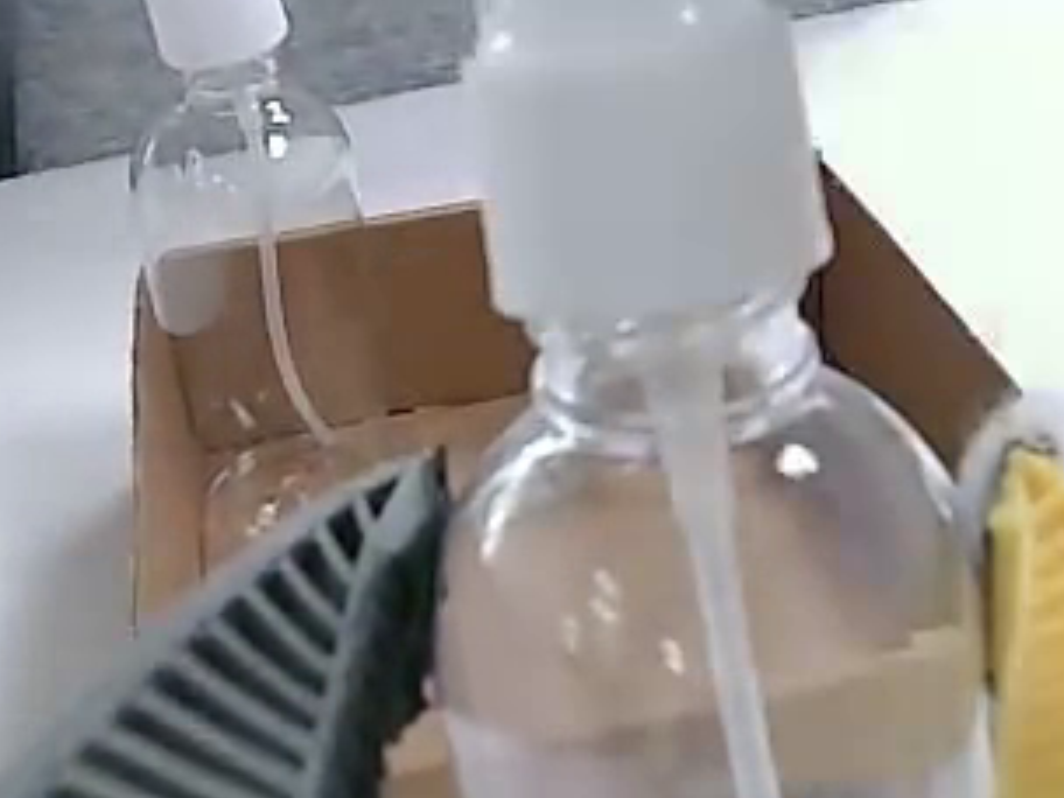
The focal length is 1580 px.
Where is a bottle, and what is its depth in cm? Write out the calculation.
Pixel: (246, 162)
Opposite edges: (148, 130), (337, 118)
Span in the image = sqrt((337 - 148)^2 + (130 - 118)^2) = 189 px
Actual span: about 3.9 cm
Depth = focal length * actual span / span in the image = 1580 * 3.9 / 189 = 32.6 cm
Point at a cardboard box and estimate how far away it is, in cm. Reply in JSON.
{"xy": [411, 358], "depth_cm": 37.7}
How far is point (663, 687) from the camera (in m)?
0.108
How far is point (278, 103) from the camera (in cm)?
32.5
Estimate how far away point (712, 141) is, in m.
0.101
